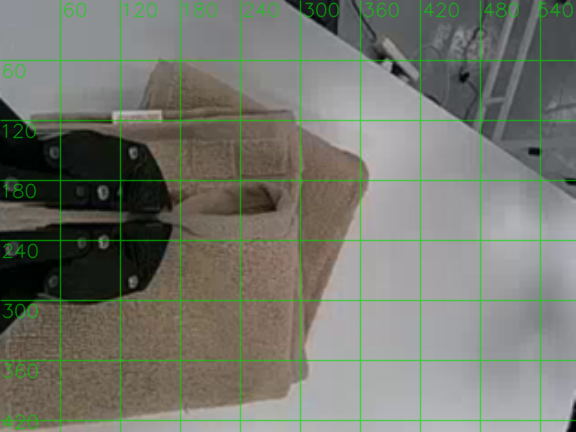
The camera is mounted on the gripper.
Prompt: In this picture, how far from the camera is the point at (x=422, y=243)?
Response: 39.4 cm

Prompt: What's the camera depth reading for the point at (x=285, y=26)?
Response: 29.8 cm

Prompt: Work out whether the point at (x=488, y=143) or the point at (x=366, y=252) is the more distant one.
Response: the point at (x=488, y=143)

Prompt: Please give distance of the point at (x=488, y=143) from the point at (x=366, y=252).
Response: 20.3 cm

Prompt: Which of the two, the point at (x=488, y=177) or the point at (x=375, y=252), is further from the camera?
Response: the point at (x=488, y=177)

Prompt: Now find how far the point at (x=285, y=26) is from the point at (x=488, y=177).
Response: 28.7 cm

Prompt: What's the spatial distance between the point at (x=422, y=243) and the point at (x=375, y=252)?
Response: 6.2 cm

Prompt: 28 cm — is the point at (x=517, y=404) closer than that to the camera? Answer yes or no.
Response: no

